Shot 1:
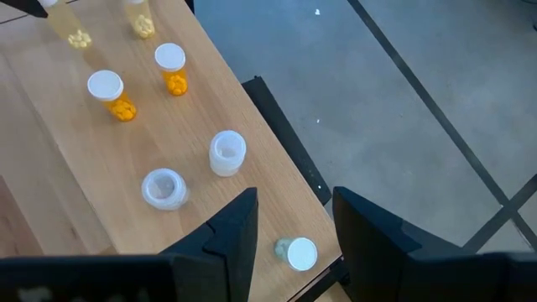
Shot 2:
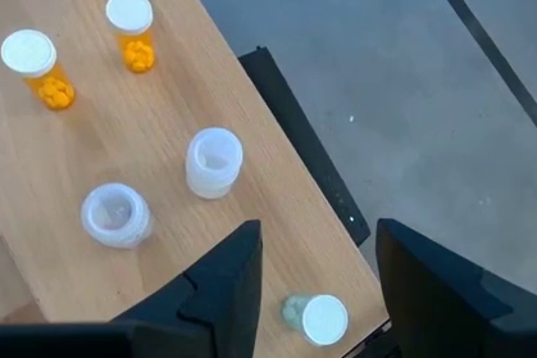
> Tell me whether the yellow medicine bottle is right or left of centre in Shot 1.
left
